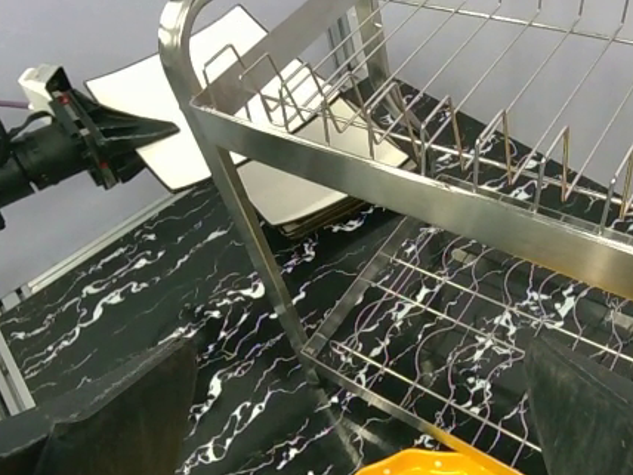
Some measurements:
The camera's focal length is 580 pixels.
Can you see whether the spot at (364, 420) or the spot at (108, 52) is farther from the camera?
the spot at (108, 52)
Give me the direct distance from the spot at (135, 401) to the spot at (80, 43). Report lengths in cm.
roughly 78.7 cm
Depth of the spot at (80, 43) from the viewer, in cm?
roughly 79.6 cm
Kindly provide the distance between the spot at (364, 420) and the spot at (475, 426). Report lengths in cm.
roughly 11.4 cm
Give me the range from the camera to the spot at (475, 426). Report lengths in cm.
roughly 55.5 cm
